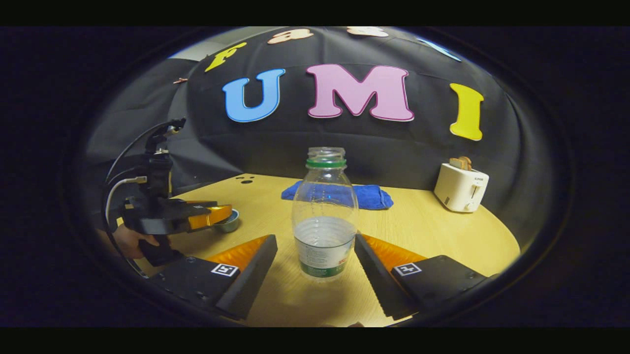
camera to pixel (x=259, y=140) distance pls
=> About 70.9 centimeters.
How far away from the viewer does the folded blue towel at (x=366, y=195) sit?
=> About 52.3 centimeters.
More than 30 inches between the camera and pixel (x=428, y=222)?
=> No.
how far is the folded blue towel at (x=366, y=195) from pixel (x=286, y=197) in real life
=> About 27.0 centimeters.
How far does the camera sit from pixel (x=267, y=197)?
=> About 54.6 centimeters.
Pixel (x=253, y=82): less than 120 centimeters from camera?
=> Yes.
